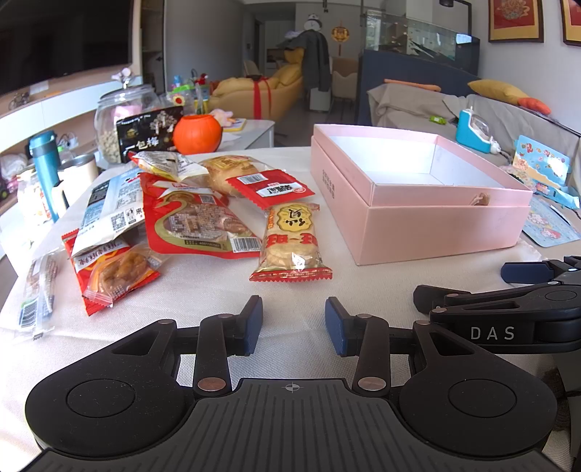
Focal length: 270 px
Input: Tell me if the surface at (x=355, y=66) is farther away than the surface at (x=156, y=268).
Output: yes
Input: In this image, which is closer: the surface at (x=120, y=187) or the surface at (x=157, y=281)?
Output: surface at (x=157, y=281)
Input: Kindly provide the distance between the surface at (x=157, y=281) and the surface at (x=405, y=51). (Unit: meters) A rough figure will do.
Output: 2.3
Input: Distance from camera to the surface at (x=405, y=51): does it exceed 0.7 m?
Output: yes
